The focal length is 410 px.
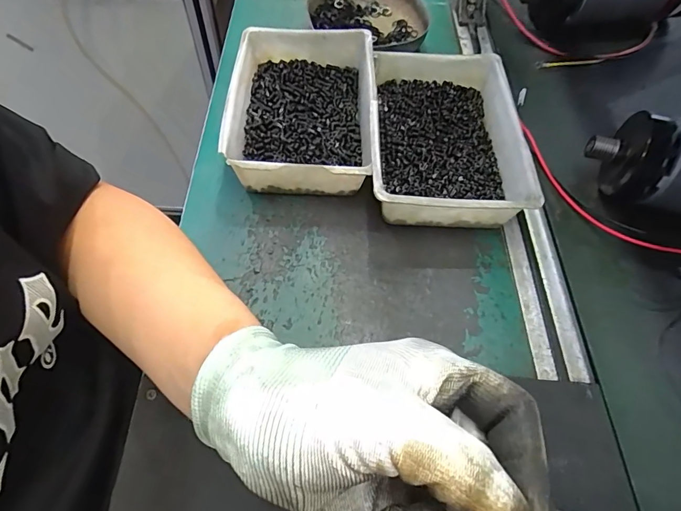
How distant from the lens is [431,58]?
0.43 metres

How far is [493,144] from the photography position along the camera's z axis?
1.358 feet

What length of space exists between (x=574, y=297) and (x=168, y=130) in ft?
2.55

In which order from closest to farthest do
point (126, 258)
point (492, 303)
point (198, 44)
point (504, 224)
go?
point (126, 258) < point (492, 303) < point (504, 224) < point (198, 44)

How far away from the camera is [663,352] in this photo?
331mm

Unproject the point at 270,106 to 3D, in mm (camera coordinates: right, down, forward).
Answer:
(-72, -152, 422)

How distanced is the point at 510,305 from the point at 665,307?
0.14 meters

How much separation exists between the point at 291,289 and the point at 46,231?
175mm

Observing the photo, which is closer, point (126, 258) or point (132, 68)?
point (126, 258)

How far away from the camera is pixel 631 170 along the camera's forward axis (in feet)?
1.21

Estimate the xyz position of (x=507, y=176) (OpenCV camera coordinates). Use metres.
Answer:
(0.155, -0.074, 0.385)

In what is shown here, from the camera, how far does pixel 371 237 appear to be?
0.38 metres

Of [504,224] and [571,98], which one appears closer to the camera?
[504,224]

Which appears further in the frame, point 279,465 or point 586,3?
point 586,3

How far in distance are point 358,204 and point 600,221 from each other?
225 mm

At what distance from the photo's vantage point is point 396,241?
377 millimetres

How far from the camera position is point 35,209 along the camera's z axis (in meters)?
0.23

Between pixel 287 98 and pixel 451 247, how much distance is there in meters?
0.23

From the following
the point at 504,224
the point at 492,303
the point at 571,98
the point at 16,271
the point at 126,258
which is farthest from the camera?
the point at 571,98

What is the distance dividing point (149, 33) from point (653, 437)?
852mm

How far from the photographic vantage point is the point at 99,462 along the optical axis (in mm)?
282

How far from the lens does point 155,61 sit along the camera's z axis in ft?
2.43

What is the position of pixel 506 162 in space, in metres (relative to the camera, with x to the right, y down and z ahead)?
(0.156, -0.088, 0.388)
